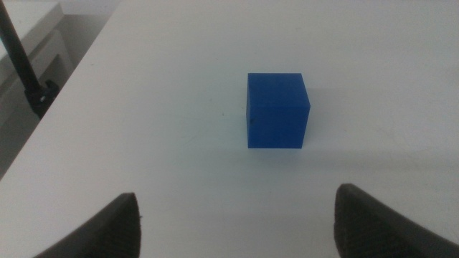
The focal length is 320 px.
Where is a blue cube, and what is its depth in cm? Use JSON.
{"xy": [277, 110], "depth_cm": 25.7}
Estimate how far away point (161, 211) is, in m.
0.24
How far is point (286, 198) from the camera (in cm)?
24.9
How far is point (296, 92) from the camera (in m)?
0.27
